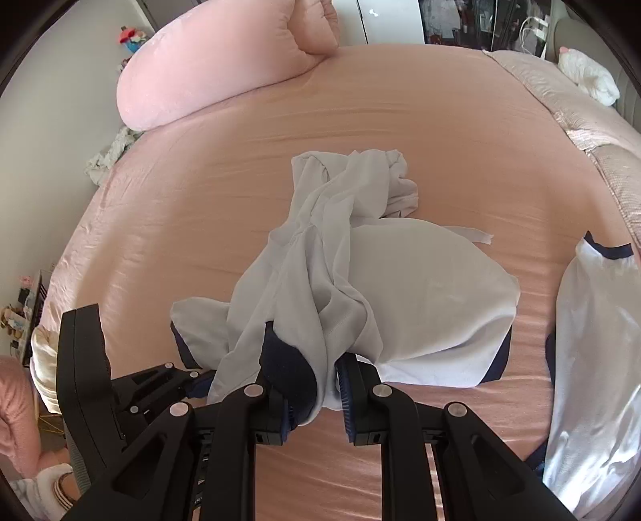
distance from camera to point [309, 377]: 89 millimeters.
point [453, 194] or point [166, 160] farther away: Point [166, 160].
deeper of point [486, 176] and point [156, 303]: Point [156, 303].
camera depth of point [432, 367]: 120 millimeters.
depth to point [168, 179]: 399 millimeters.
